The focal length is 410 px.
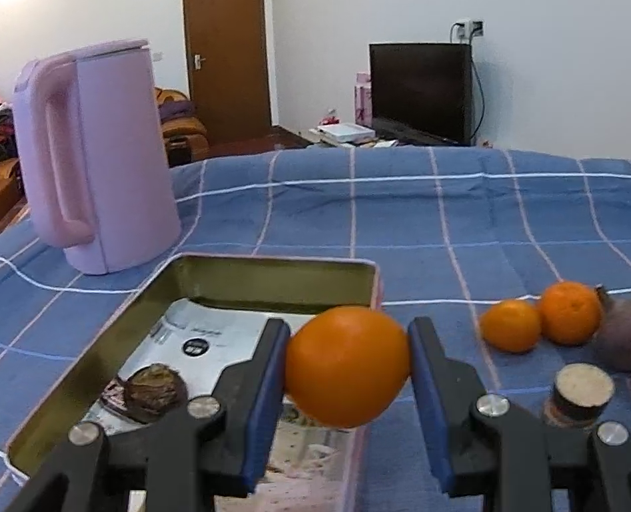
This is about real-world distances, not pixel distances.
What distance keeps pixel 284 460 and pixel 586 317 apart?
19.7 cm

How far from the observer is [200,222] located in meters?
0.448

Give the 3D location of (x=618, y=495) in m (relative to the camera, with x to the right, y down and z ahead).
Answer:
(0.050, 0.043, 0.046)

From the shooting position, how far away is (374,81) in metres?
2.048

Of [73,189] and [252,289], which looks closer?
[252,289]

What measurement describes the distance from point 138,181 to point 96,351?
0.205m

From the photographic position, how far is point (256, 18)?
150.34 inches

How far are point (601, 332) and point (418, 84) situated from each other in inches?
69.60

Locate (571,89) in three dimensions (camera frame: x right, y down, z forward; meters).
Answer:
(0.886, -0.572, 1.129)

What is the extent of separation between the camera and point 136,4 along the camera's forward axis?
3.251m

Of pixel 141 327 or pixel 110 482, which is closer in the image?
pixel 110 482

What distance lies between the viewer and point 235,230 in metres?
0.420

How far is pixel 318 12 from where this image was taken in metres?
2.834

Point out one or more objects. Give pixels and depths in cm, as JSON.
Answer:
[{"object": "pink kettle", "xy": [94, 164], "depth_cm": 32.0}, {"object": "purple round fruit", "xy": [630, 334], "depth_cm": 18.1}, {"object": "open pink tin", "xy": [287, 267], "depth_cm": 27.5}, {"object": "blue checked tablecloth", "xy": [460, 231], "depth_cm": 38.1}, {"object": "dark round fruit", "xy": [154, 391], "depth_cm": 19.9}]

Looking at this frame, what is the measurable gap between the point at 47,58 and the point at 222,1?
4.248 metres

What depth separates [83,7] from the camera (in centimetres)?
303.3

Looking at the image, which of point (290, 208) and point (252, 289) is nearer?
point (252, 289)

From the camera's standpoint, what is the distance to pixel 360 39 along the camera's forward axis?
2369 mm
